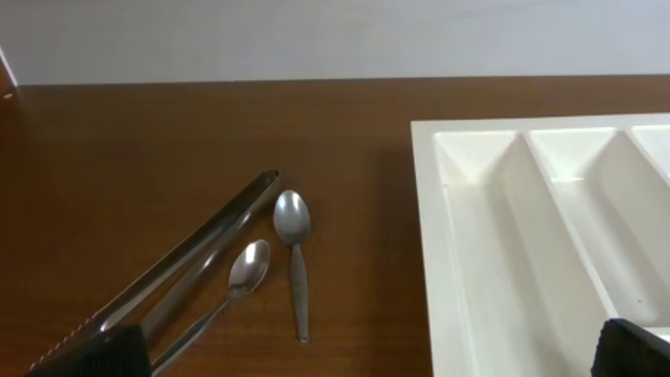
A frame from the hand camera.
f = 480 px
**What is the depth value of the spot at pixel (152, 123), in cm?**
57.0cm.

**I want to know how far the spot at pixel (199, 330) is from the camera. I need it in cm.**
31.3cm.

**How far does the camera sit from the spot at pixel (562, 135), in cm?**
37.6cm.

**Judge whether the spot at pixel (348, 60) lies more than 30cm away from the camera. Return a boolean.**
True

